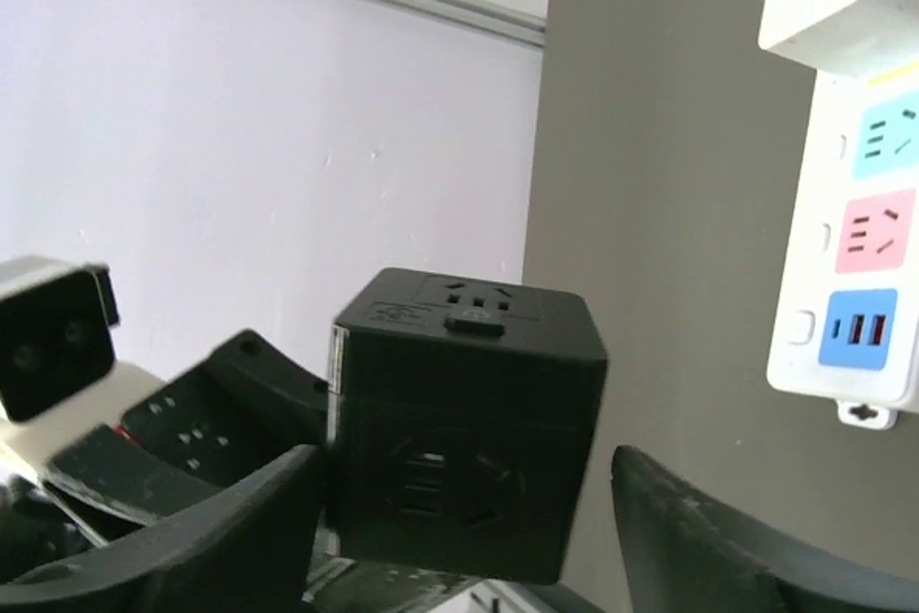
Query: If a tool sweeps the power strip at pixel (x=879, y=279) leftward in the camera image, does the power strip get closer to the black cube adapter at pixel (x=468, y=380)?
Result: yes
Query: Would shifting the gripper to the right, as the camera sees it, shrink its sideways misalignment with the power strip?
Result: yes
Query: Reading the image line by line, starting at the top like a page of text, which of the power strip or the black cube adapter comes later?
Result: the black cube adapter
